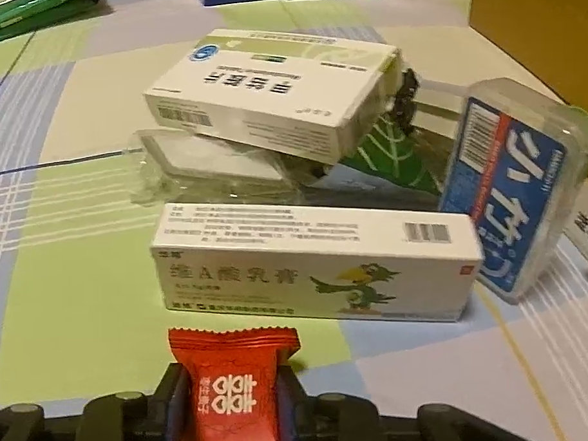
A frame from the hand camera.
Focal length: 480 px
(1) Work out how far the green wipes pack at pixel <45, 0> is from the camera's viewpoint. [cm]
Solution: 46.1 centimeters from the camera.
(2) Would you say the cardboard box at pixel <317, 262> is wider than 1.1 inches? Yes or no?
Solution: Yes.
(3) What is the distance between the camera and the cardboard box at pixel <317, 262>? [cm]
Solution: Depth: 17.3 centimeters.
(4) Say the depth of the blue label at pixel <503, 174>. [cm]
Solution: The camera is 16.6 centimeters from the blue label at pixel <503, 174>.
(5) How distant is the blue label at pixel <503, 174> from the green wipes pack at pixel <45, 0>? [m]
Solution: About 0.510 meters apart.
